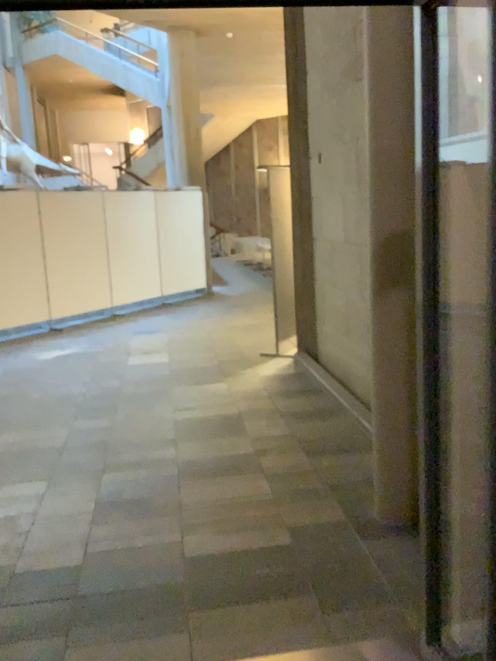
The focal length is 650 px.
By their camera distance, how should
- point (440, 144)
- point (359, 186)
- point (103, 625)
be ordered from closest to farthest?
point (440, 144) → point (103, 625) → point (359, 186)

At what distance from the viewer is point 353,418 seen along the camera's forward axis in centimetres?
470

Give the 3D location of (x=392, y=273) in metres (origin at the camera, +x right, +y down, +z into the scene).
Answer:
(0.66, -0.26, 2.94)

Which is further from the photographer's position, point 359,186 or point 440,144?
point 359,186

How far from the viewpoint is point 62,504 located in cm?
354

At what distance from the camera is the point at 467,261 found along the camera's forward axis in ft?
6.43

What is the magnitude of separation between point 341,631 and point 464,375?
1.07 meters

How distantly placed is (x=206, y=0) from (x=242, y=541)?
7.55 feet

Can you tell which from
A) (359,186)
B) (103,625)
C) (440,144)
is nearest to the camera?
(440,144)

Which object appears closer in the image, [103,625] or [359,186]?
[103,625]

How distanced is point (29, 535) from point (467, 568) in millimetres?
2116

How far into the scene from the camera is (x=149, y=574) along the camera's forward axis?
2.82 metres

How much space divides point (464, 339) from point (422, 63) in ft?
2.79

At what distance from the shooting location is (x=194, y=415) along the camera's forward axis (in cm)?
494

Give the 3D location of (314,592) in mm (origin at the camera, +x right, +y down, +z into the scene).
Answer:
(267, 1049, 2630)

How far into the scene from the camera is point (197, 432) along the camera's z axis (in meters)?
4.55

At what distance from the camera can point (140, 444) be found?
4373mm

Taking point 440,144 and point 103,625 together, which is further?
point 103,625

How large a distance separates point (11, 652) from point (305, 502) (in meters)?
1.58

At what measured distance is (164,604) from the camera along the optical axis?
2603 millimetres

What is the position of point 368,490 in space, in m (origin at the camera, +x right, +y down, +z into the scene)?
(0.65, 0.86, 3.52)

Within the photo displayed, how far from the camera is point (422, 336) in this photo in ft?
7.31

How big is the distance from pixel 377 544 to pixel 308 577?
0.40 meters
